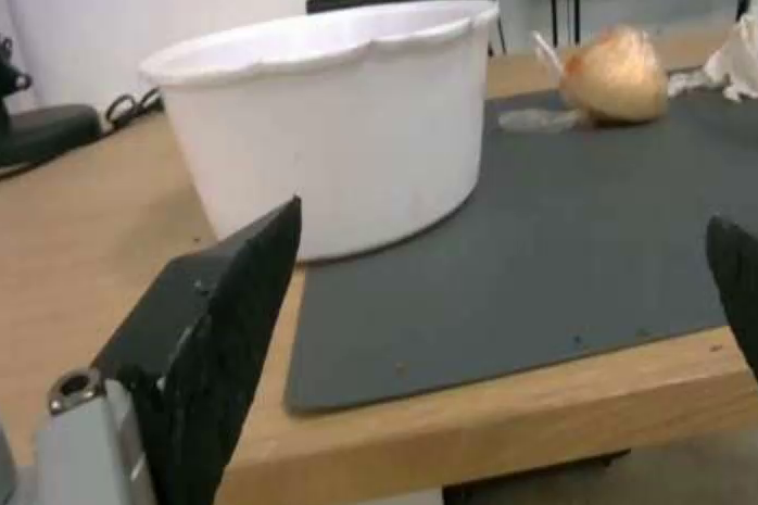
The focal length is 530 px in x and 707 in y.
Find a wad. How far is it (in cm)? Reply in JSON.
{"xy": [749, 61], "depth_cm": 48.7}
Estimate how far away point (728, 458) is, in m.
1.22
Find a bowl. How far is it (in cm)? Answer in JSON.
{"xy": [331, 123], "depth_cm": 27.3}
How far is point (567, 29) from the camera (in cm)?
299.2
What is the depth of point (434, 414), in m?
0.21
